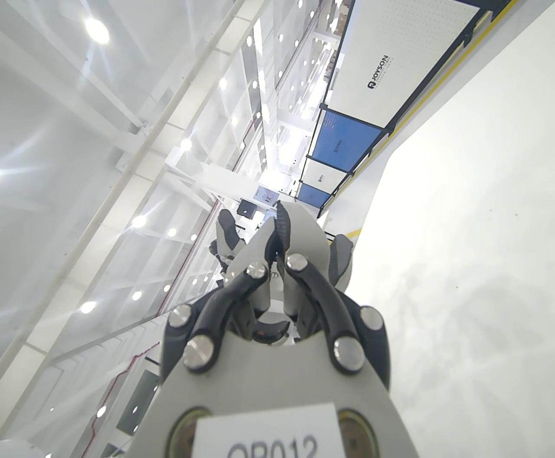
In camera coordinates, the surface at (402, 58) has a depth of 2.01 m.
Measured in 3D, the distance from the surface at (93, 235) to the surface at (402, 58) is 6.16 m.
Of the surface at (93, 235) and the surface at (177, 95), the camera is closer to the surface at (93, 235).
